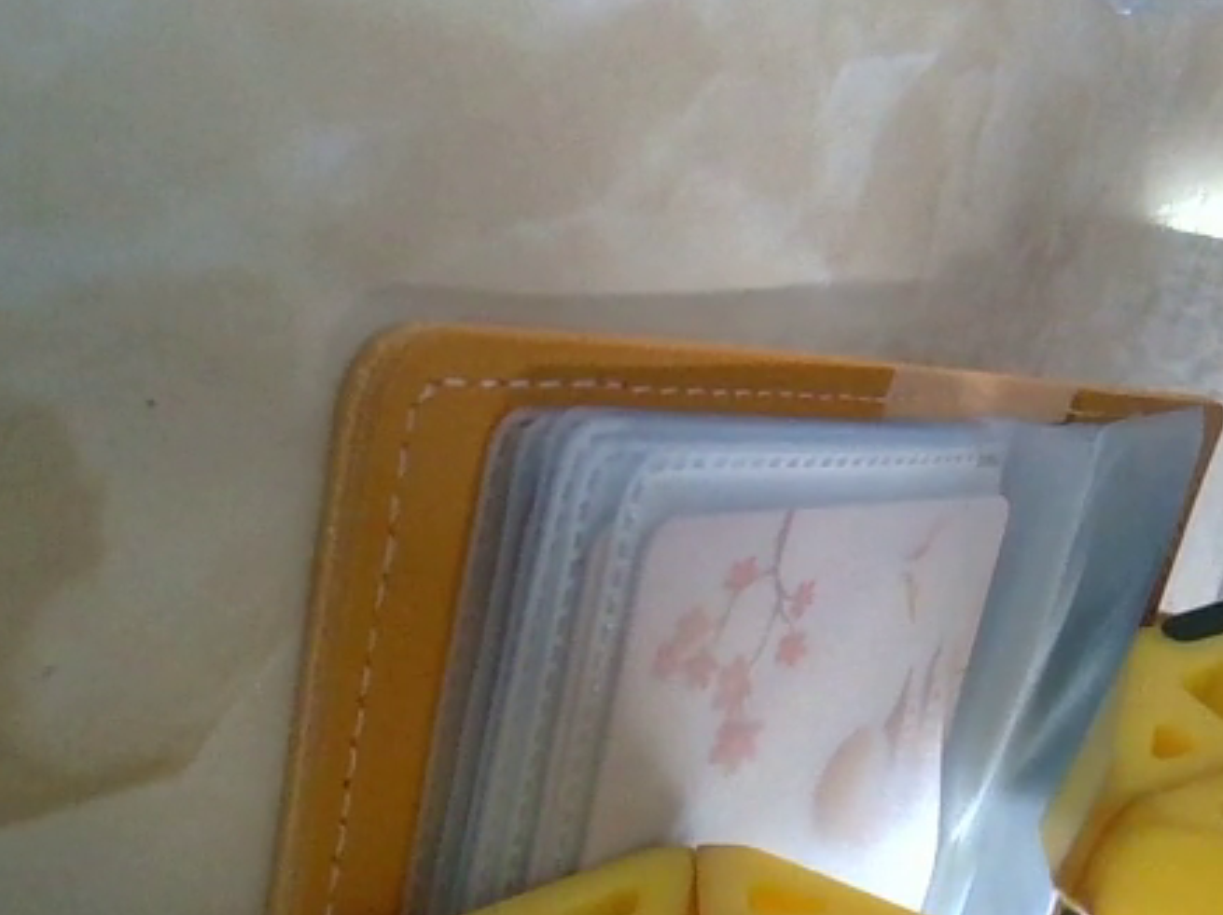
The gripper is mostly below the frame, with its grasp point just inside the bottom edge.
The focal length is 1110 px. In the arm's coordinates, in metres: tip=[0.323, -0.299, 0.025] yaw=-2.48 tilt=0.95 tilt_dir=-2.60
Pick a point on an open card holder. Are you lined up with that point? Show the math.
Open card holder: pixel (387, 661)
Spot straight below the gripper: (556, 824)
Offset right in the picture: about -0.017 m
Offset up in the picture: about 0.032 m
Picture right, in the arm's axes = (cos(yaw), sin(yaw)) = (cos(-2.48), sin(-2.48)) = (-0.789, -0.614)
Picture up, in the arm's axes = (-sin(yaw), cos(yaw)) = (0.614, -0.789)
Move = offset right * picture right + offset up * picture up = -0.017 * (-0.789, -0.614) + 0.032 * (0.614, -0.789) = (0.033, -0.015) m
Target = tip + move = (0.323, -0.299) + (0.033, -0.015) = (0.356, -0.314) m
Length of the move = sqrt(0.033^2 + (-0.015)^2) = 0.036 m
Lined up (within 0.02 m)? 0.036 >= 0.02, so no
